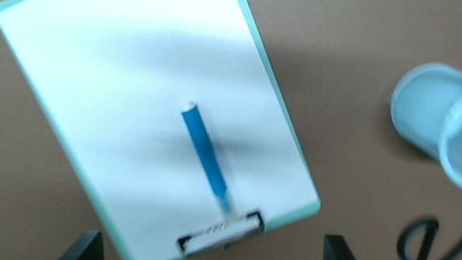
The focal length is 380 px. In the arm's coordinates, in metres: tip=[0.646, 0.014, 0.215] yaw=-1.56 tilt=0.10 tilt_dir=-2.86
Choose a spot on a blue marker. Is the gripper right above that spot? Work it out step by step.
Blue marker: pixel (199, 135)
Spot straight below the gripper: (222, 121)
Gap right in the image ≈ -0.022 m
Gap up in the image ≈ -0.010 m
Image right, in the arm's axes = (cos(yaw), sin(yaw)) = (cos(-1.56), sin(-1.56)) = (0.011, -1.000)
Image up, in the arm's axes = (-sin(yaw), cos(yaw)) = (1.000, 0.011)
Move = gap right × image right + gap up × image up = -0.022 × (0.011, -1.000) + (-0.010) × (1.000, 0.011) = (-0.010, 0.022) m
New position = tip + move = (0.646, 0.014) + (-0.010, 0.022) = (0.636, 0.036) m
Length of the move = √((-0.010)² + 0.022²) = 0.024 m
Lined up (within 0.02 m)? 0.024 ≥ 0.02, so no
